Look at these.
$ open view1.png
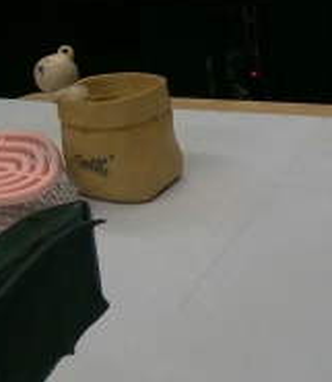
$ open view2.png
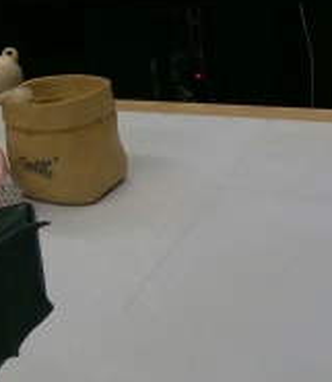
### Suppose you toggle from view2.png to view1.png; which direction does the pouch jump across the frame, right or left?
Right.

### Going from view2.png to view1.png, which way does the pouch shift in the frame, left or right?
Right.

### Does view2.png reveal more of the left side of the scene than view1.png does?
No.

